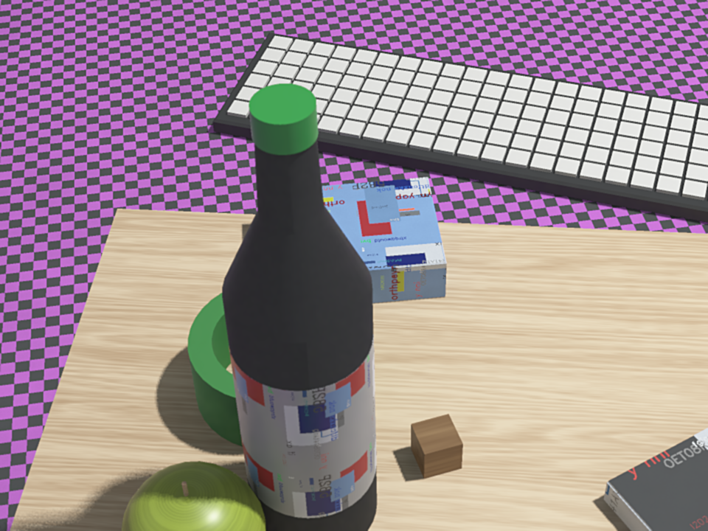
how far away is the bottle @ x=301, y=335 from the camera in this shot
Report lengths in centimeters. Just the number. 61.7
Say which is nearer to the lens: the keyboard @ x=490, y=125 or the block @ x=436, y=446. block
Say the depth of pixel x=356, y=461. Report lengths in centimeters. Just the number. 70.3
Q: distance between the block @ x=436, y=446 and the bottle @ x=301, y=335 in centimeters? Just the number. 18.9
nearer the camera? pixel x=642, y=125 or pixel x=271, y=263 pixel x=271, y=263
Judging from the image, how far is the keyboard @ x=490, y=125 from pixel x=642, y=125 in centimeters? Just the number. 11.9
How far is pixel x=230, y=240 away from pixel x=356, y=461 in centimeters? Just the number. 28.8
